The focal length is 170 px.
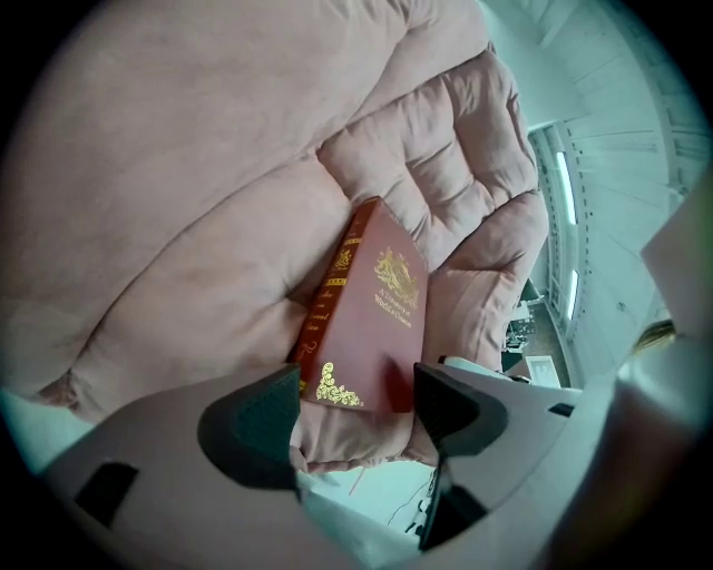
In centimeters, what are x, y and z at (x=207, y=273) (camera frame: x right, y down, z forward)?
(-10.2, -0.5, 9.0)

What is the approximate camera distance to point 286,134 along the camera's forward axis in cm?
9.3

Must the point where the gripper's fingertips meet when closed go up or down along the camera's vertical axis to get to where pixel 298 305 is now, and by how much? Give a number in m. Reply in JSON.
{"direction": "up", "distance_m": 0.026}

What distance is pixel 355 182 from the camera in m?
0.242

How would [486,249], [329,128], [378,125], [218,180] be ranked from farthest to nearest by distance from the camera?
[486,249], [378,125], [329,128], [218,180]

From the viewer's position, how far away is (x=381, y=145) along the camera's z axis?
0.729 ft

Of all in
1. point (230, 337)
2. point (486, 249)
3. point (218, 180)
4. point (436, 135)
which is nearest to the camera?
point (218, 180)

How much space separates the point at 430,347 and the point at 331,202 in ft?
0.960

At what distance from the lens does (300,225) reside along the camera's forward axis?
0.165 m

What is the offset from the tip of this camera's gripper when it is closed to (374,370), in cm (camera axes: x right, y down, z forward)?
(0.7, 3.8, 4.9)

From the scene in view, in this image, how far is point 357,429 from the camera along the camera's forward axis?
174 mm

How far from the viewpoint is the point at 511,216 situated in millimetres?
327

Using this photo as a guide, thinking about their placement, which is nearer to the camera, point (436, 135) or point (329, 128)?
point (329, 128)

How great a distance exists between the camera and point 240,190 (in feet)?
0.365

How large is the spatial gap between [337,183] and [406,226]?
153mm

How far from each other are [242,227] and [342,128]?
0.693ft

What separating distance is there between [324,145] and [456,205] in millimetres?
284

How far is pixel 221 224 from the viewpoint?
0.102 metres

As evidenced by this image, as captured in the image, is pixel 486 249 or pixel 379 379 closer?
pixel 379 379

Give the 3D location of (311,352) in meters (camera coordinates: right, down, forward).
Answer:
(-0.039, 0.057, 0.125)

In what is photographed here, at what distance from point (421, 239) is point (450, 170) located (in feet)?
0.515

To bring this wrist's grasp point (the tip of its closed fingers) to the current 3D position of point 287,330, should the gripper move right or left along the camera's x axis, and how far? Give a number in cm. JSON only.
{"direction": "left", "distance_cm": 7.4}

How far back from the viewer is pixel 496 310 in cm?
28.3

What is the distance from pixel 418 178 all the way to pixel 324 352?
0.344 meters

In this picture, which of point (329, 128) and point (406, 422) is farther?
point (406, 422)

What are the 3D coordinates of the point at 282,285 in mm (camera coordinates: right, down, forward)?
(-77, 5, 159)

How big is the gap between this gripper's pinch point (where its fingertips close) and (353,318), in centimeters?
5.1
